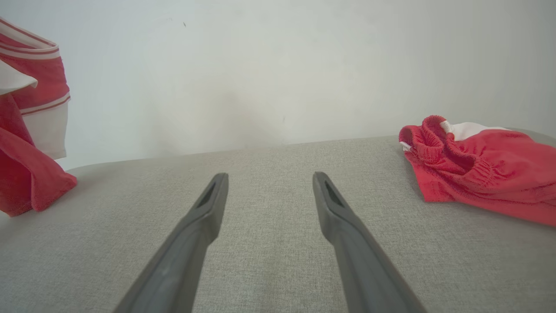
Estimate the camera's range to the surface at (130, 120). Answer in mm.
Answer:
583
Estimate the camera's range to the surface at (324, 104). Answer in mm.
Answer:
487
Estimate the camera's range to the surface at (416, 120). Answer in mm.
Answer:
472
Estimate the camera's range to the surface at (185, 94). Answer in mm.
Answer:
524
Estimate the camera's range to the surface at (481, 59). Answer in mm.
Answer:
394
Estimate the camera's range to the surface at (402, 88). Answer in mm.
Answer:
445
What is the distance between the surface at (324, 104) and the surface at (193, 168), measured point to point in mm?
Answer:
320
How much distance separates the camera from the surface at (193, 168) in mm?
Answer:
361
